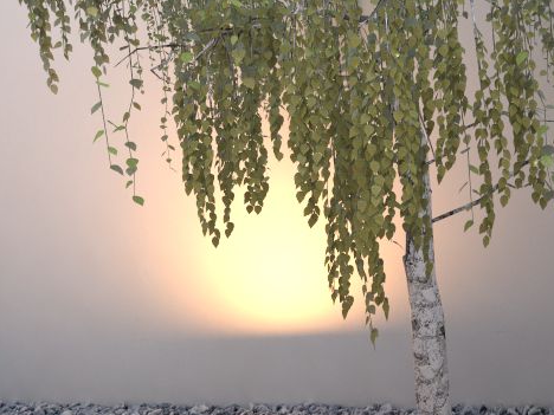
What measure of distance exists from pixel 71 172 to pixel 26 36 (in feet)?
1.94

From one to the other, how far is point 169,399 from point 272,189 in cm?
104

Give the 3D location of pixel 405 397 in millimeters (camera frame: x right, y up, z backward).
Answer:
(495, -724, -3747)

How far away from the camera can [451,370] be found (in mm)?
3631

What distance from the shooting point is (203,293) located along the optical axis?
13.6 ft

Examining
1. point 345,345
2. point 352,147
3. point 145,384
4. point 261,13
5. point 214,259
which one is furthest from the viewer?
point 145,384

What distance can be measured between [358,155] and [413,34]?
0.88ft

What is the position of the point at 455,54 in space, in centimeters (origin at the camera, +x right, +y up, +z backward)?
(33, 29, -190)

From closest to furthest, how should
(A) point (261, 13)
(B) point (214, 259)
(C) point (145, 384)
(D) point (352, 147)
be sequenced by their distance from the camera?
(D) point (352, 147) < (A) point (261, 13) < (B) point (214, 259) < (C) point (145, 384)

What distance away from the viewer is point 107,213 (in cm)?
435

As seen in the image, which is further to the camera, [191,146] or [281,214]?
[281,214]

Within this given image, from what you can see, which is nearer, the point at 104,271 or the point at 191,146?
the point at 191,146

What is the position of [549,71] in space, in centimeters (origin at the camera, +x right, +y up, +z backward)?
(91, 47, -330)

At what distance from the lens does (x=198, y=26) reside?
238 centimetres

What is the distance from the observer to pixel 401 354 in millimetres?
3730

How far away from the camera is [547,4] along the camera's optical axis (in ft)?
7.32

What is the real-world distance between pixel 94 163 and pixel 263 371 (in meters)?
1.13

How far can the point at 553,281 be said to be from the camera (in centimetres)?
338

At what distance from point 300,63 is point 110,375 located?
2684 mm

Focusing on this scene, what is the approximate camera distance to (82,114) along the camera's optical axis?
4344mm

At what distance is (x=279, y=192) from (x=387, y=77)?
198 centimetres

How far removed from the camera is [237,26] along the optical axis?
2.33 metres

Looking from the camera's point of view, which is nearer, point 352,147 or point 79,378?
point 352,147
